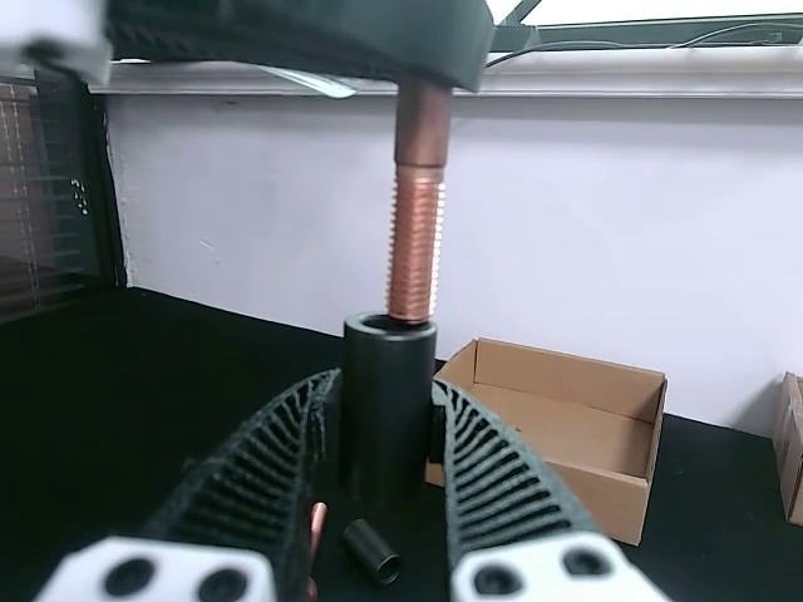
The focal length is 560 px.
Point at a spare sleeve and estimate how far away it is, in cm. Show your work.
Pixel: (373, 549)
Opposite edges: (348, 526), (395, 578)
Apparent size = √((395 - 348)² + (578 - 526)²) = 70 px
Actual size ≈ 3.7 cm
Depth = focal length · actual size / apparent size = 560 · 3.7 / 70 = 29.6 cm
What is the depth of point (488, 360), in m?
0.480
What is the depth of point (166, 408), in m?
0.466
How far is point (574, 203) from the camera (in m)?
0.457
